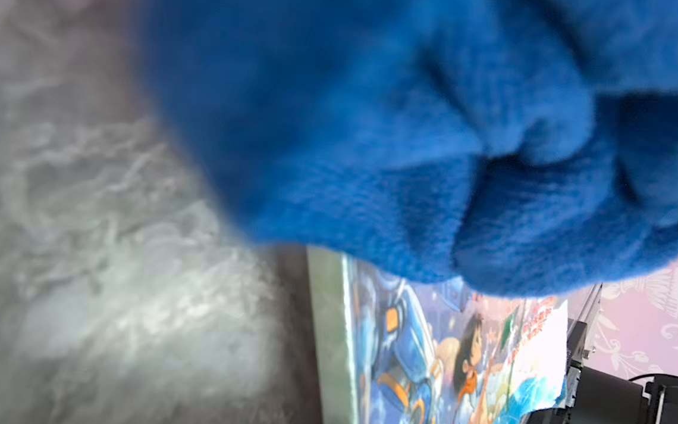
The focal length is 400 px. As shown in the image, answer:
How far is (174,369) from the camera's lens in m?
0.06

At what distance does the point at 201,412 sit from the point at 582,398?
394 mm

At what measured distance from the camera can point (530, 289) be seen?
0.07m

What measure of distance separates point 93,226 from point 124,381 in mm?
22

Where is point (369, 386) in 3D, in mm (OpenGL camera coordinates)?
(8, -42, -102)

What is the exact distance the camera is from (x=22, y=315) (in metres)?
0.05

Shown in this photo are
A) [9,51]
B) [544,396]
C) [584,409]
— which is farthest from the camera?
[584,409]

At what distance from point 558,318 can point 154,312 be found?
24.3 centimetres

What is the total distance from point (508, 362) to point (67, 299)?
197 millimetres

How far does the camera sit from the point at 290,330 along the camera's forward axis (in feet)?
0.27

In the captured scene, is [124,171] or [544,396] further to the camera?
[544,396]

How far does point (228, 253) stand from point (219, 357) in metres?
0.02

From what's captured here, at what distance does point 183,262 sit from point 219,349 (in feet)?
0.06

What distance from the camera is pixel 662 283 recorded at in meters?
0.58

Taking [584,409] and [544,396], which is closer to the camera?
[544,396]

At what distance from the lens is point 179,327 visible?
0.06m

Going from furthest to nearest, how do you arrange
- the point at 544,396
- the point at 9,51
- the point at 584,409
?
1. the point at 584,409
2. the point at 544,396
3. the point at 9,51

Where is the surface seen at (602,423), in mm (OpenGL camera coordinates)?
(230, -172, -337)

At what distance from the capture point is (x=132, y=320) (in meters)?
0.06

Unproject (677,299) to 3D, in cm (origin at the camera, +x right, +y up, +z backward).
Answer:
(49.8, -12.1, -57.2)

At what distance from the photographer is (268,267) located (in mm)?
76

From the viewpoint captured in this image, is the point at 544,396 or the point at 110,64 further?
the point at 544,396

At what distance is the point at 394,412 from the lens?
115 millimetres
